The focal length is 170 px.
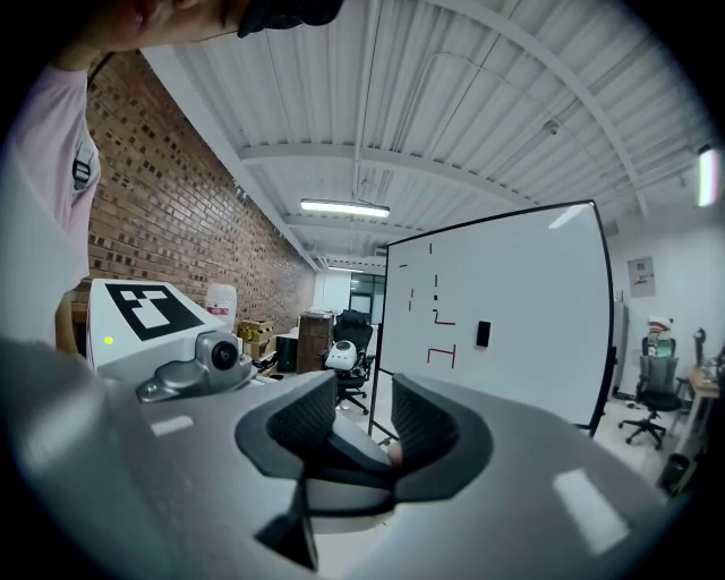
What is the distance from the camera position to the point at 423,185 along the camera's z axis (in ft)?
6.522

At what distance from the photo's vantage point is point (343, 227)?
10.207 ft

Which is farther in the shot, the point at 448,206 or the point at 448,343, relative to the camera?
the point at 448,206

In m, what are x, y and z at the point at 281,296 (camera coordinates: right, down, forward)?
(-1.643, 0.091, 3.223)

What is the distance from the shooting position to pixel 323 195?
7.898 feet

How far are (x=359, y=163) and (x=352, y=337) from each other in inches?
80.30

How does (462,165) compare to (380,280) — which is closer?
(462,165)

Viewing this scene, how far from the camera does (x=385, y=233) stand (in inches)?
122.29

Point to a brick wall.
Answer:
(192, 215)

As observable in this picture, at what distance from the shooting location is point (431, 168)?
1.546 meters

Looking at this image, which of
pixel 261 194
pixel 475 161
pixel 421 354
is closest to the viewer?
pixel 421 354

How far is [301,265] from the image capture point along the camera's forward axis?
170.28 inches

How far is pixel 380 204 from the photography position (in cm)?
255.1

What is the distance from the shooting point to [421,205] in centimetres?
245.5

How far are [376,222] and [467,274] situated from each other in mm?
2632

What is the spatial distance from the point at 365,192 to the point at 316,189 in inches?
28.47

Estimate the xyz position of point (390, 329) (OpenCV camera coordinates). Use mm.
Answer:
(173, 245, 1097)

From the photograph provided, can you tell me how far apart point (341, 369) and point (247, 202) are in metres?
2.265
